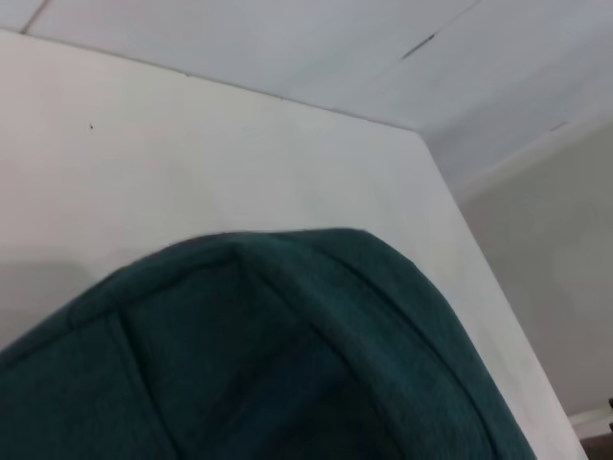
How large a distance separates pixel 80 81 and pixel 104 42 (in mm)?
40

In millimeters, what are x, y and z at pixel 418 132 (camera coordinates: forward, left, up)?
(909, -183, 156)

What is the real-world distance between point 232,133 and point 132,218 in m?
0.166

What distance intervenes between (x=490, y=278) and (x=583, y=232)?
0.723 meters

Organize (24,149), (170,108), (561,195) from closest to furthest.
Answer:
(24,149)
(170,108)
(561,195)

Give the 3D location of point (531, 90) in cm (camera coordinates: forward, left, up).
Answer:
(91.4, -35.8, 22.1)

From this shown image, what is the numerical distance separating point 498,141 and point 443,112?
0.330 m

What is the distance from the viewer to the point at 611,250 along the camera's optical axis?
1.432m

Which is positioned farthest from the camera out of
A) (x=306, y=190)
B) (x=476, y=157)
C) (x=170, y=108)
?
(x=476, y=157)

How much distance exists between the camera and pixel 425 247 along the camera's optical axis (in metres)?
0.743

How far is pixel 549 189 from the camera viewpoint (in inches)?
58.76

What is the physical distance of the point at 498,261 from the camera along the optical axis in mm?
1575

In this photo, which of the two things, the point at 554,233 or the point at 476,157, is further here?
the point at 554,233

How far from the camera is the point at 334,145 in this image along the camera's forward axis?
67.4cm

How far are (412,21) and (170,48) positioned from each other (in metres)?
0.242

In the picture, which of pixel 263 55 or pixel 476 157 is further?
pixel 476 157

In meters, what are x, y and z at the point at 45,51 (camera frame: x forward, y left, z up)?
(0.396, 0.171, 0.122)

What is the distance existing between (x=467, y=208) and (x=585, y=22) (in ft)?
2.936

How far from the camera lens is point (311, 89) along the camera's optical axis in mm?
627

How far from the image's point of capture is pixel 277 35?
50.3 cm

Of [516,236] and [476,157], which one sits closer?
[476,157]

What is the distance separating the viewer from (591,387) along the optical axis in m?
1.501

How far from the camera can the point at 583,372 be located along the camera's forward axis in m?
1.504
